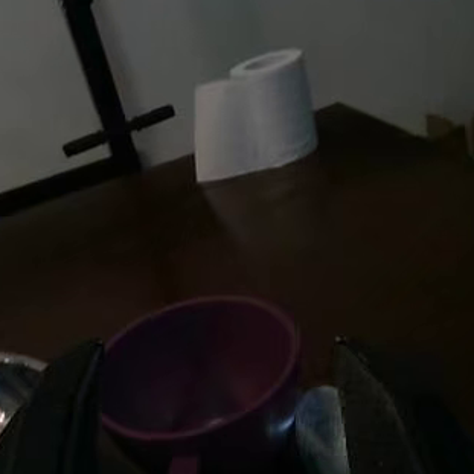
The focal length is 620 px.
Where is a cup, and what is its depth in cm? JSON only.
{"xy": [200, 375], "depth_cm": 29.6}
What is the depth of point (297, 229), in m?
0.476
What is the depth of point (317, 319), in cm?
36.5
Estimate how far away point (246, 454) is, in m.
0.227
